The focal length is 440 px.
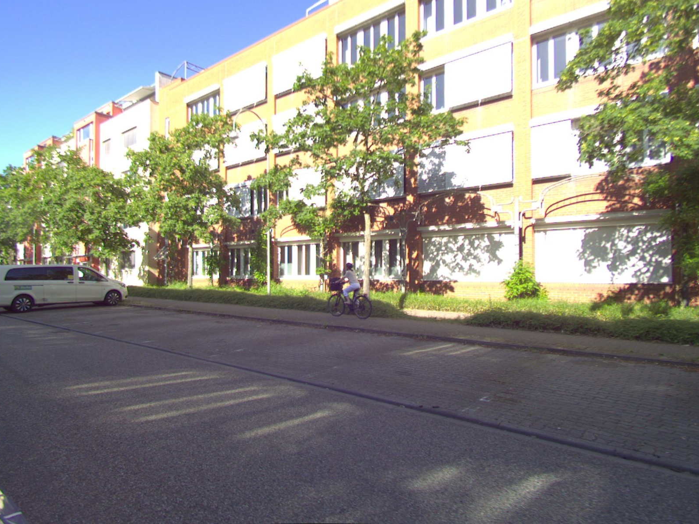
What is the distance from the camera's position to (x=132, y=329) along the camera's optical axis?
1166cm

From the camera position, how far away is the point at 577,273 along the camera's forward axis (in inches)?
622

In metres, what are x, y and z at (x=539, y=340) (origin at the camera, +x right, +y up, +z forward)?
(4.01, -1.61, 9.51)

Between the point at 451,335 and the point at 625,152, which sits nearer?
the point at 451,335

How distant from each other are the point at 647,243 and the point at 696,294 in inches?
77.4

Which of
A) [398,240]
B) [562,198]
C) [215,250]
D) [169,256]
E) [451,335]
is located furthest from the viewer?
[169,256]

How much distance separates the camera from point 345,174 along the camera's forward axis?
15.8 metres

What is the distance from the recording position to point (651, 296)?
14.3 meters

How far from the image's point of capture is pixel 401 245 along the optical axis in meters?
18.6

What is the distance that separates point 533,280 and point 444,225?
4.50 meters

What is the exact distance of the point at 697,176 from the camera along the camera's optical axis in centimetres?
1291

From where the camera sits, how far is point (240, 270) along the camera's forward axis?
99.4 ft

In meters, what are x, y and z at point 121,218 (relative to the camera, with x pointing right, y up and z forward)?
(-13.92, 2.60, 25.76)

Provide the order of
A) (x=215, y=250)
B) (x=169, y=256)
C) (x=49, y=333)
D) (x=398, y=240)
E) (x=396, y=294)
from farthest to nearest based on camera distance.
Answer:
(x=169, y=256), (x=215, y=250), (x=398, y=240), (x=396, y=294), (x=49, y=333)

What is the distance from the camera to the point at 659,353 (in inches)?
309

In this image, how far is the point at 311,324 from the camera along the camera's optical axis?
1209cm

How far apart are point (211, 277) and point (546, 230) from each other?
19.0 metres

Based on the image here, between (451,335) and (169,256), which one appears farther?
(169,256)

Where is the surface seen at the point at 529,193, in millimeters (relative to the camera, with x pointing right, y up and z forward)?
(6591, 2443, 16428)

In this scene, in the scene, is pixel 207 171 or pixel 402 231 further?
pixel 207 171

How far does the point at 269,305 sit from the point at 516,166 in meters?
10.7

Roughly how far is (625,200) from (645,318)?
5570 mm

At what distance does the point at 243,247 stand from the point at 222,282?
2758 millimetres
